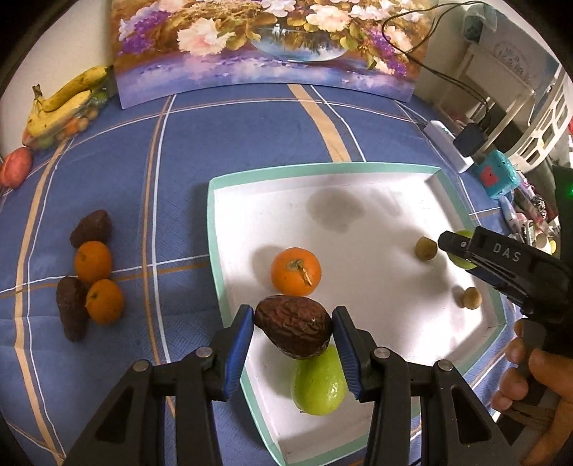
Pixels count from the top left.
nearer the camera? pixel (404, 122) or pixel (291, 192) Answer: Looks like pixel (291, 192).
What's the depth of pixel (272, 159) in this frame, in inches? Answer: I'd estimate 9 inches.
Please report the distance between the lens and pixel (134, 353). In inches, please. Answer: Looks like 5 inches.
What is the distance between the camera and pixel (435, 303), in inches? Answer: Roughly 7 inches from the viewpoint.
